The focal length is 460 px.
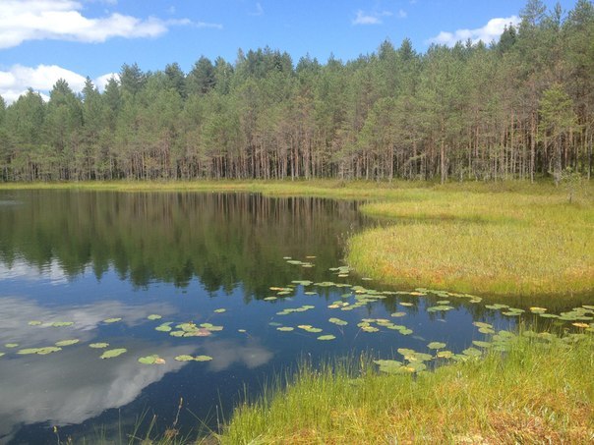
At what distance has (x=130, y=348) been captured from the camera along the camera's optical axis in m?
12.4

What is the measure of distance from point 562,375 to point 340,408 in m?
4.02

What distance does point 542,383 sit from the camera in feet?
25.4

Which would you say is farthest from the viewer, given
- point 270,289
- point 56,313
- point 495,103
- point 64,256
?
point 495,103

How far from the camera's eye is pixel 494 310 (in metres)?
15.2

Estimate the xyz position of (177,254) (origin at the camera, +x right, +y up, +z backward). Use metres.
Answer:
(-6.93, -1.88, -26.55)

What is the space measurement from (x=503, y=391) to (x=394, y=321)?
22.6 ft

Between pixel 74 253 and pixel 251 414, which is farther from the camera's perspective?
pixel 74 253

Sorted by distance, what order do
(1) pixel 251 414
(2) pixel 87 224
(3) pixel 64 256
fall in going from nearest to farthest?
1. (1) pixel 251 414
2. (3) pixel 64 256
3. (2) pixel 87 224

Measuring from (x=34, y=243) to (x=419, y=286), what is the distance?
25.4 meters

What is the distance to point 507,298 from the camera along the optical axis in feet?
54.2

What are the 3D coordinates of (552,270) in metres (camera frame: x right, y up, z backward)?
(10.04, -1.90, -18.00)

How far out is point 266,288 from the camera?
62.5ft

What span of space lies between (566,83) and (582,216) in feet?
126

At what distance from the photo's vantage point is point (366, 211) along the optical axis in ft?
146

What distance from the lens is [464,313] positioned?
15141mm

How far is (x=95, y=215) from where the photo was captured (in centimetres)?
4656

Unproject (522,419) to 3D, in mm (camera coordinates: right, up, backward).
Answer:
(3150, -2759, -6387)

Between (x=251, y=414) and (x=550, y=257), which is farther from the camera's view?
(x=550, y=257)

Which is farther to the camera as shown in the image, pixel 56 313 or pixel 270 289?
pixel 270 289

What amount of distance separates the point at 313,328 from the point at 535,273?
9829mm

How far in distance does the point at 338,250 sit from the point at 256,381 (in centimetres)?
1661

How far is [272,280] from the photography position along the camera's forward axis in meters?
20.3
